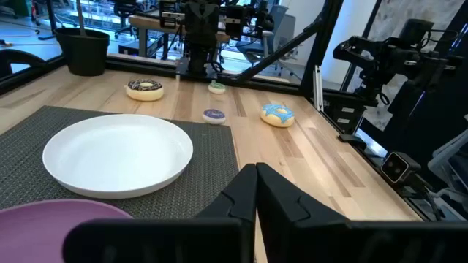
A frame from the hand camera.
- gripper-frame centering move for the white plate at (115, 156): Left 187mm and down 95mm.
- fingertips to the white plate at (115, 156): 303mm.
